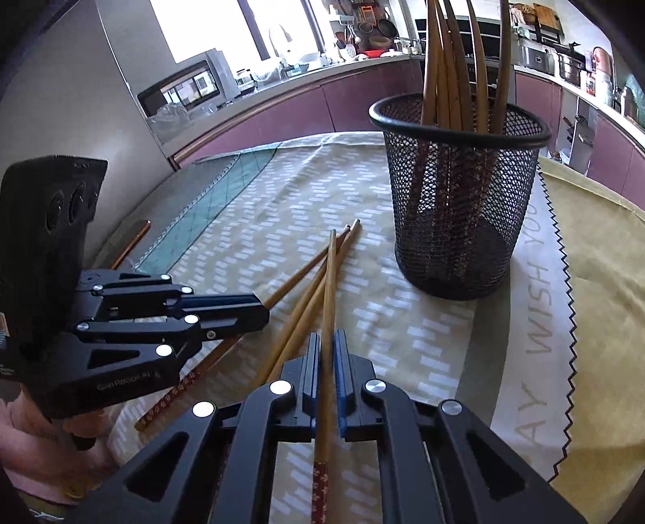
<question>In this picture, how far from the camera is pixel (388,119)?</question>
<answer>7.9cm</answer>
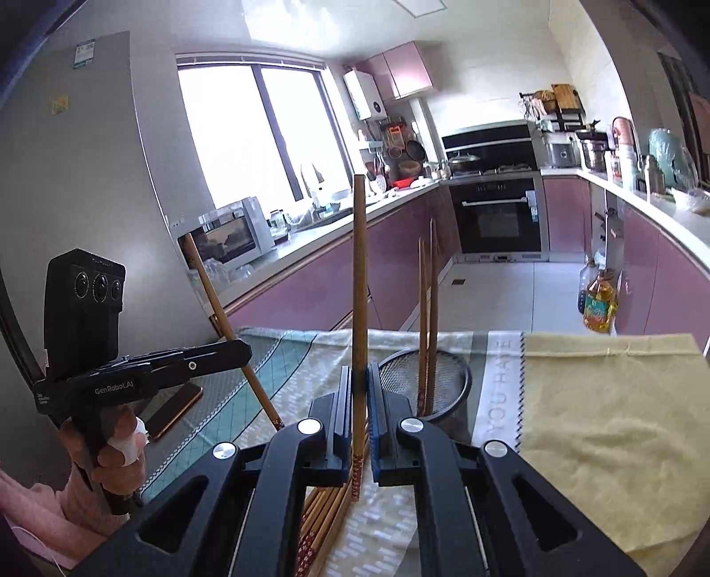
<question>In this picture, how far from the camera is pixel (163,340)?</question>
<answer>51.7cm</answer>
